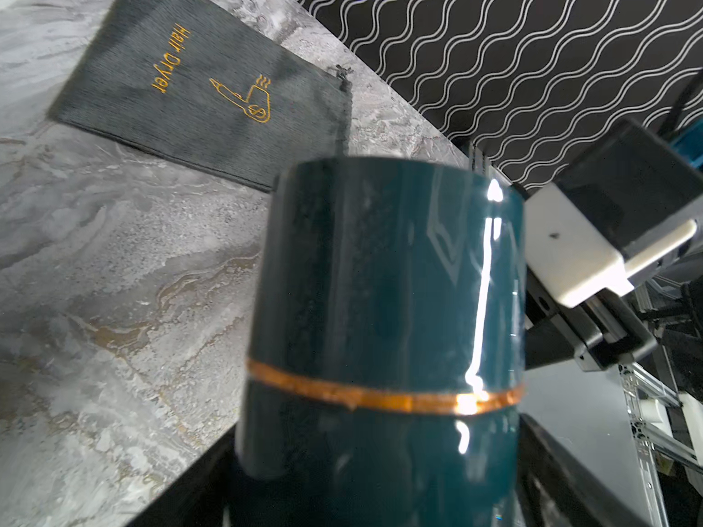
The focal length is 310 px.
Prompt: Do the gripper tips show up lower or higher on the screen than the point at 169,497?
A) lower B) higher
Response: B

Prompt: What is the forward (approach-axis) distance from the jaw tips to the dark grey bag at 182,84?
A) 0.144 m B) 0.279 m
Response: B

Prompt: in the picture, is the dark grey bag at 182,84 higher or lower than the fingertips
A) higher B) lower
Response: A

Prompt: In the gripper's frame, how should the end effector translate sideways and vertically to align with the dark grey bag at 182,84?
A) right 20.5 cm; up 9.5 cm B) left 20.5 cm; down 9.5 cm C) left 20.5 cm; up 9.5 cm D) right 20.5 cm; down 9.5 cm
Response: C

